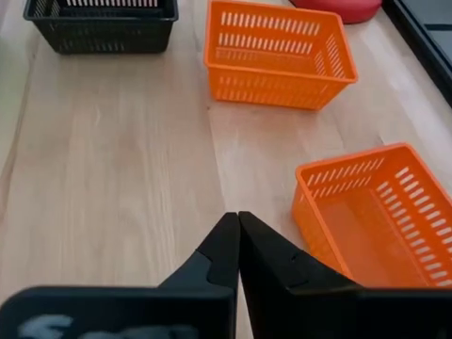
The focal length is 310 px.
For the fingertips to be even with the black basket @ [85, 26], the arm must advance 9.9 inches.
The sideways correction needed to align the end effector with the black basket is 5.4 inches left.
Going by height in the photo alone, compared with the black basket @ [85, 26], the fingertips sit lower.
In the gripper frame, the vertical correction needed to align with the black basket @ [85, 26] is 3.4 inches up.
